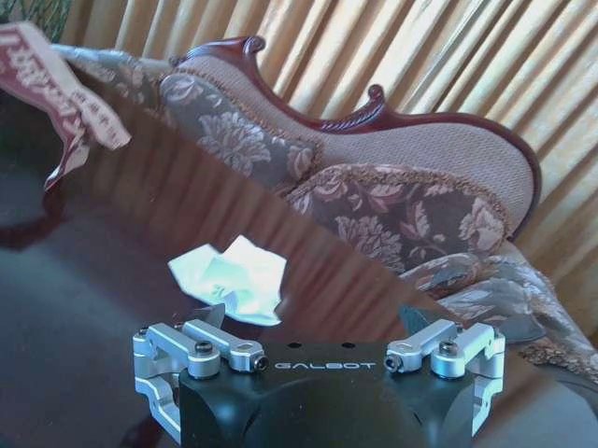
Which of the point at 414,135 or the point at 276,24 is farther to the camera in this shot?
the point at 276,24

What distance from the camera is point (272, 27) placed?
80.09 inches

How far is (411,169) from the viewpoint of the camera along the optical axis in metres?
1.33

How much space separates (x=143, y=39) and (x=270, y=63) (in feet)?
2.78

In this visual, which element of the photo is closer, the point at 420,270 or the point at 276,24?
the point at 420,270

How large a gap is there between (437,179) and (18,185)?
49.16 inches

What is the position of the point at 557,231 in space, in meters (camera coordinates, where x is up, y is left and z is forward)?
(-0.028, -1.417, 1.955)

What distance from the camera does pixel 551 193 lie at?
1.91 m

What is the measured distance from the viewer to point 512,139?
141.1 centimetres

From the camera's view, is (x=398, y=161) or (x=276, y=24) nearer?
(x=398, y=161)

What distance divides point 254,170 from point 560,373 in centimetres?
110.7

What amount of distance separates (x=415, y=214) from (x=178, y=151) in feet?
3.41

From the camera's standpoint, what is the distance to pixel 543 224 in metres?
1.96

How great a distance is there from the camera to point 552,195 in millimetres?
1908

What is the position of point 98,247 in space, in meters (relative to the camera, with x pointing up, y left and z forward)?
(-0.016, 0.139, 0.257)

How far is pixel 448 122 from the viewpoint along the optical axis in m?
1.46

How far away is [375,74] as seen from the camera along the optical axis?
196.1 centimetres
